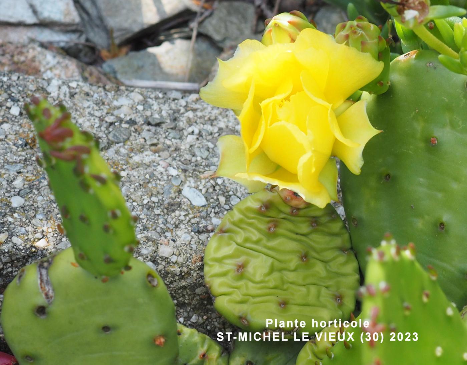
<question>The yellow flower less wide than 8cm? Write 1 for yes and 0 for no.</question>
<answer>1</answer>
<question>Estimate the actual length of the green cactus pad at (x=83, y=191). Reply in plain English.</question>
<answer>Probably 6.0cm.</answer>
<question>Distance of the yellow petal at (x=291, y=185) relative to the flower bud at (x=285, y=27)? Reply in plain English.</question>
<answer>Looks like 6.2cm.</answer>
